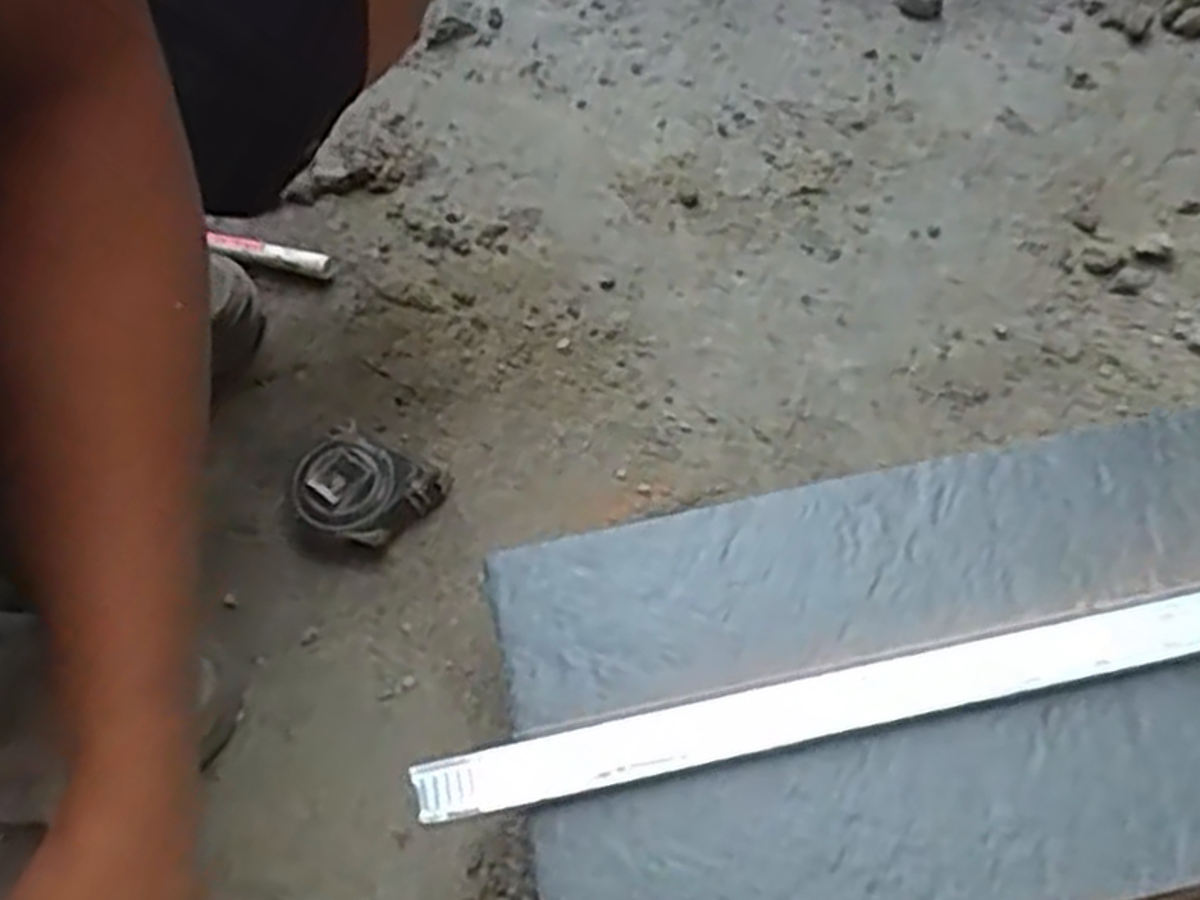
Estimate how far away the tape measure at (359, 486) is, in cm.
67.5
